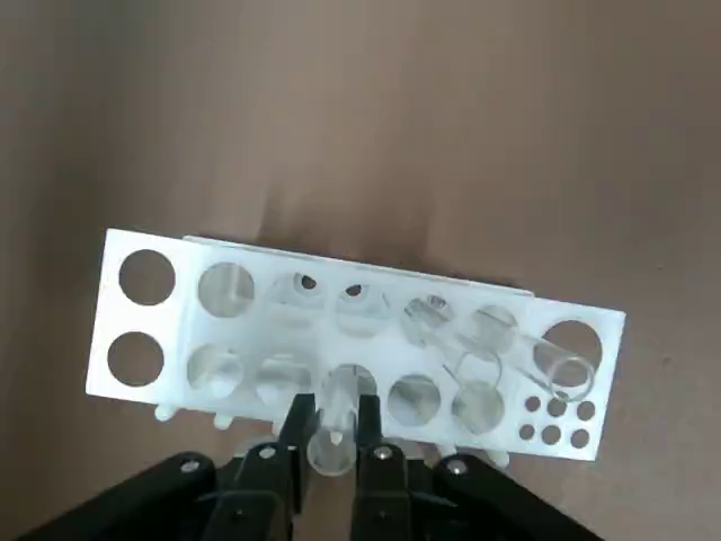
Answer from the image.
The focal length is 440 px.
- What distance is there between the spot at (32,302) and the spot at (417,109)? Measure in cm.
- About 26.5 centimeters
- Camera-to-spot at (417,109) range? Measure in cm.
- About 27.2 centimeters
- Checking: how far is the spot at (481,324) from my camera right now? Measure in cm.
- About 18.1 centimeters
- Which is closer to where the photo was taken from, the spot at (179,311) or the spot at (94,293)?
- The spot at (179,311)
